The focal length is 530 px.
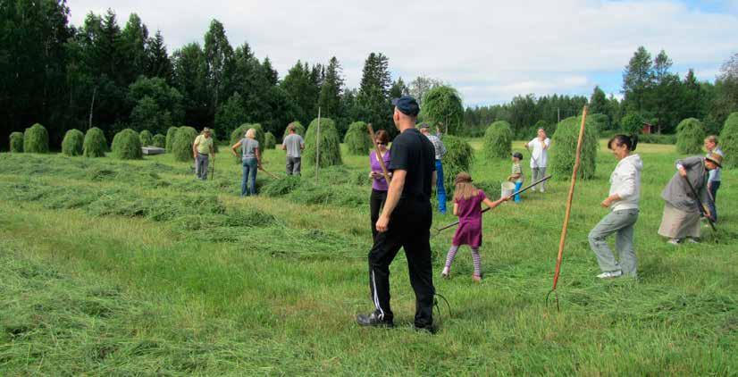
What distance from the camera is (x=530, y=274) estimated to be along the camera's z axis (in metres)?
6.06

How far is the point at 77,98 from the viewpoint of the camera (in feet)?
150

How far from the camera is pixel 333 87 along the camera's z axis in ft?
251

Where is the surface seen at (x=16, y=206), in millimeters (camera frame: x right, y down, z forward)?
(-6710, 349, 10039)

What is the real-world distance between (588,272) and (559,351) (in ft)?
8.64

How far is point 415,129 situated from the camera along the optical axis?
13.8 feet

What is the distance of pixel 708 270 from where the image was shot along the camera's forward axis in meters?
6.17

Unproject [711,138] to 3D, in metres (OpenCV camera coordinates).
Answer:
(5.85, -0.85, 9.01)

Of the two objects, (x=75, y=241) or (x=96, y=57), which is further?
(x=96, y=57)

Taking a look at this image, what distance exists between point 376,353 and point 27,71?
47.2 meters

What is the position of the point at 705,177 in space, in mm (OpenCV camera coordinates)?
(5273, -175, 8266)

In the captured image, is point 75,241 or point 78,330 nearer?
point 78,330

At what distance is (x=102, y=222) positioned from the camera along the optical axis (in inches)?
336

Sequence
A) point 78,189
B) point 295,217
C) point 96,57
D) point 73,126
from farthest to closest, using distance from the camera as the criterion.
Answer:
point 96,57, point 73,126, point 78,189, point 295,217

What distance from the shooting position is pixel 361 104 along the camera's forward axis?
71938 mm

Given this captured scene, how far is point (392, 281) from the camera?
5691 mm

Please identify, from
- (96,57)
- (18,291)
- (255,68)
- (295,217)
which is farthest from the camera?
(255,68)

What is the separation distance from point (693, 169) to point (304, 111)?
65.3 meters

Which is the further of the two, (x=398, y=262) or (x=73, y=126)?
(x=73, y=126)

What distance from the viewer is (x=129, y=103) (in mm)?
50781

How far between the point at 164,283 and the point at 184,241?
211 centimetres

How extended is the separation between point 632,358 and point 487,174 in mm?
16343

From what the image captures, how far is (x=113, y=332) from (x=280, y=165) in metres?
19.8
